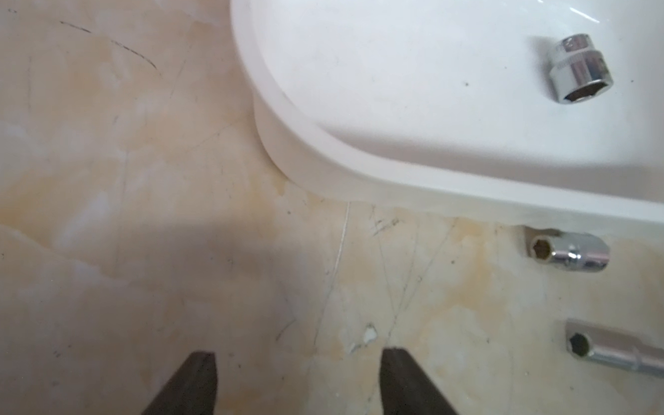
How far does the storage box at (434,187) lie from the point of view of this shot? 9.2 cm
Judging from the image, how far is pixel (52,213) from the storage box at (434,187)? 13.9 cm
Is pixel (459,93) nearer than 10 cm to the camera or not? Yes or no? No
